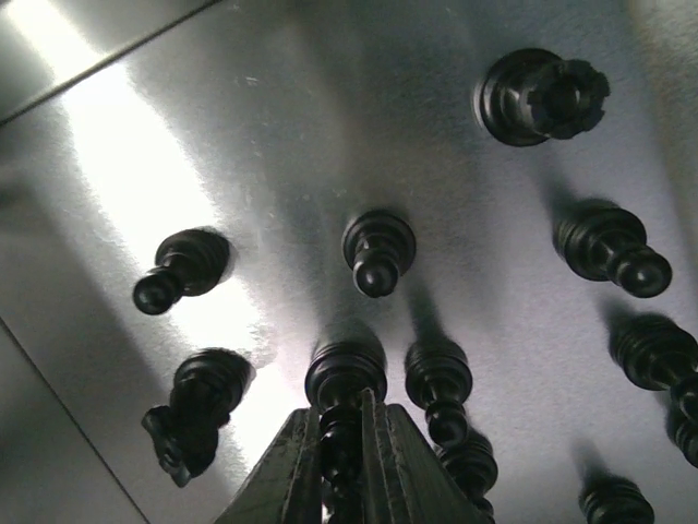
Q1. depth of the point at <351, 168>
A1. Around 4.0 inches

Q2. what's the real distance the point at <61, 318> to the point at <493, 258>
A2. Around 4.3 inches

Q3. Distance of the point at <508, 419> from the lens?
A3. Around 4.6 inches

Q4. i need the depth for the point at <61, 318>
A4. Around 4.6 inches

